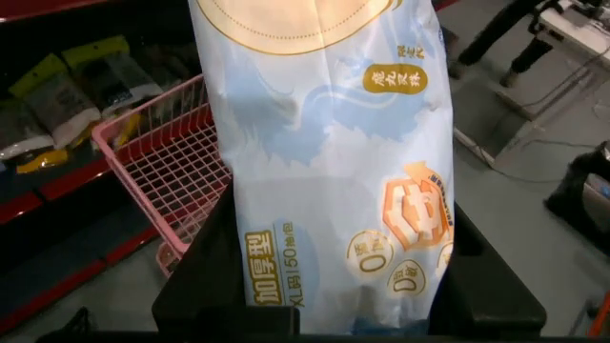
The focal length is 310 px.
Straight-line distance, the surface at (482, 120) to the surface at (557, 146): 0.54 meters.
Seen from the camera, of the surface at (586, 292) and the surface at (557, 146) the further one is the surface at (557, 146).
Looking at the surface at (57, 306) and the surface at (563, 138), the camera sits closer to the surface at (57, 306).
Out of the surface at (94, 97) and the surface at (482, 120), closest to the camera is the surface at (94, 97).
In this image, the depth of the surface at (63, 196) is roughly 0.77 meters.
